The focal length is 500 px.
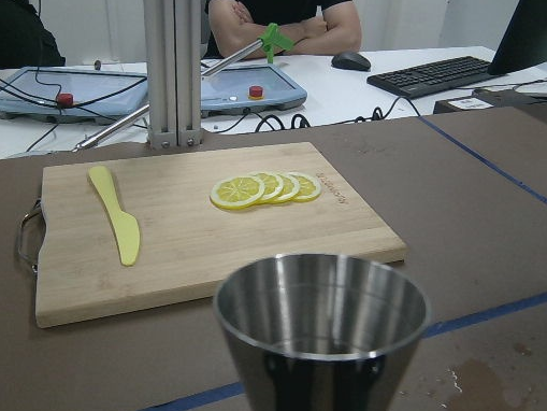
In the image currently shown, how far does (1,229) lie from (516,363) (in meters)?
0.475

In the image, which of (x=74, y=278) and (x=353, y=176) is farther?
(x=353, y=176)

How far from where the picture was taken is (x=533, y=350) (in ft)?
1.326

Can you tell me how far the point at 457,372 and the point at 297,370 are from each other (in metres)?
0.312

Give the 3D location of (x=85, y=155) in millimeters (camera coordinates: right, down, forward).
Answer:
(-231, -62, 614)

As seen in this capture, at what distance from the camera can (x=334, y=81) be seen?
125.5 cm

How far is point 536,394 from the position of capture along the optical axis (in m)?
0.368

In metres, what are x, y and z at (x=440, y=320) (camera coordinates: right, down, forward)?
(0.141, 0.097, 0.425)

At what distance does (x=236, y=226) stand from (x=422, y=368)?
211 millimetres

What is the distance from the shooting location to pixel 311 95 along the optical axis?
3.813 feet

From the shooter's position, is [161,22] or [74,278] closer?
[74,278]

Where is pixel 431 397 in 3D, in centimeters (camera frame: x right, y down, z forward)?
(11.3, 13.7, 35.9)

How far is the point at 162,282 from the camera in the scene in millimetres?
416

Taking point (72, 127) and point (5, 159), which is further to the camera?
point (72, 127)

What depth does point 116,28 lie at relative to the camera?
235.5 cm

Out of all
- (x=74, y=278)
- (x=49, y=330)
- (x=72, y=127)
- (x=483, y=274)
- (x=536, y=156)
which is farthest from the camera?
(x=72, y=127)

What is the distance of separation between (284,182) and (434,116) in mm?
388

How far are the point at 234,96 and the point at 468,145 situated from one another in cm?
49.6

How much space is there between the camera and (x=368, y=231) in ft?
1.637

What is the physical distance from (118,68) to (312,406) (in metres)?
1.223

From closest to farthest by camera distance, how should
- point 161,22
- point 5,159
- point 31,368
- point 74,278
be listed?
1. point 31,368
2. point 74,278
3. point 161,22
4. point 5,159

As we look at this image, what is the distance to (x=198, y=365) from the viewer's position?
0.369 meters

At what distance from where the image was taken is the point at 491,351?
0.400 metres
